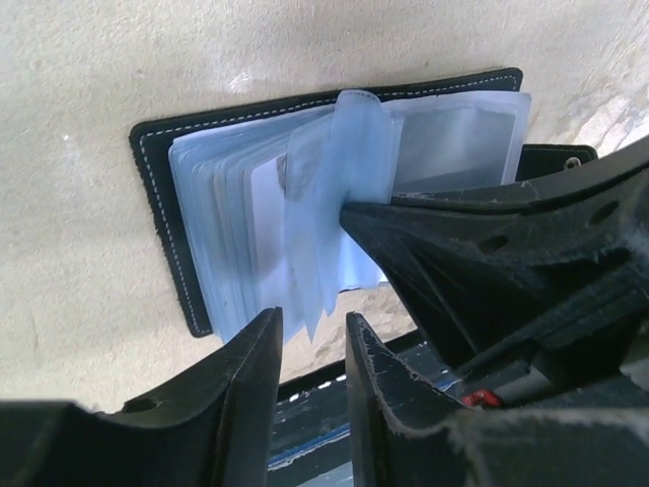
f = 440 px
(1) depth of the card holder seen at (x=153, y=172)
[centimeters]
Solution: Roughly 15 centimetres.
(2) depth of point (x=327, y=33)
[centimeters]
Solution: Roughly 15 centimetres.
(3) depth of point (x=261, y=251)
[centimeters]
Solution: Roughly 16 centimetres.
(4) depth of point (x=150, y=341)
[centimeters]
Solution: Roughly 20 centimetres.
